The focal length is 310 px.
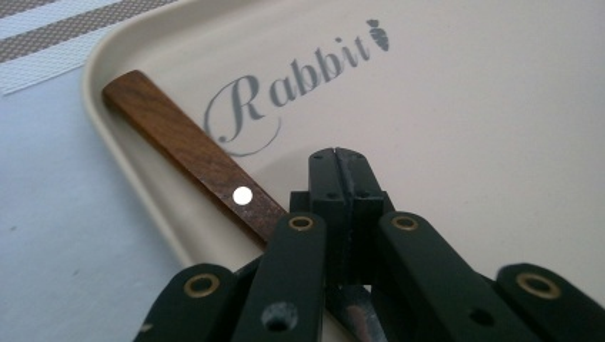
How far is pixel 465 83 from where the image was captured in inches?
5.79

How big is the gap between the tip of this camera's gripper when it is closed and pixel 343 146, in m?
0.021

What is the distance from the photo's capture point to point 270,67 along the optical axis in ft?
0.435

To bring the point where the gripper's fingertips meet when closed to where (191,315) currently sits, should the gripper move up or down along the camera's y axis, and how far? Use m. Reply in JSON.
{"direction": "down", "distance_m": 0.017}

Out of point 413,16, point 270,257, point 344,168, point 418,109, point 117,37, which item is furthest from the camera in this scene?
point 413,16

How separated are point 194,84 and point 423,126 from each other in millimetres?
97

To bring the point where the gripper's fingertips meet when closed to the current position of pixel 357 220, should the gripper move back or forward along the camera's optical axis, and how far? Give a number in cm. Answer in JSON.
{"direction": "back", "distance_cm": 3.4}

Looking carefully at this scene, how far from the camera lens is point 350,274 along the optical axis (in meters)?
0.085

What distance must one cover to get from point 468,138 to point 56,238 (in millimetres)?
159

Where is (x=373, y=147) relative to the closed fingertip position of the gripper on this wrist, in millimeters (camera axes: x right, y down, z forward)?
(19, -17, 12)

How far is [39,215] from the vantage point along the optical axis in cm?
9.9

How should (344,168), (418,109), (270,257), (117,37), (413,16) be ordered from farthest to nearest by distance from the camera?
(413,16) > (418,109) > (117,37) > (344,168) > (270,257)

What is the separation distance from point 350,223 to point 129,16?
13.3cm

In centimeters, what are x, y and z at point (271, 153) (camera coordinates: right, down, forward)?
(-1.2, -0.7, 11.7)

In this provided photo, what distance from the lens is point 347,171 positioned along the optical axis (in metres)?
0.089

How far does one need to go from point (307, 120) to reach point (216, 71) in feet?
0.140

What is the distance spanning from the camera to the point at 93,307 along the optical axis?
3.58 inches

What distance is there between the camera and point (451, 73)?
0.486 ft

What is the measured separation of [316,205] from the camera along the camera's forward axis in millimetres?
78

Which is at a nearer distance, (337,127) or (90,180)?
(90,180)

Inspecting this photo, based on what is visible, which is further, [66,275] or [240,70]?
[240,70]

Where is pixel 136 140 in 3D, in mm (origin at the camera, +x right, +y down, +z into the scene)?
(-57, -11, 107)

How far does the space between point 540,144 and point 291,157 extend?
0.115 metres

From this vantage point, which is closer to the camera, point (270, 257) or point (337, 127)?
point (270, 257)

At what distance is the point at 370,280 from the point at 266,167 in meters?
0.054

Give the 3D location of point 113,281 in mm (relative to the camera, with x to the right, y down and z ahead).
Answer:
(-58, 34, 94)

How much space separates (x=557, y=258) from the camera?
11.9cm
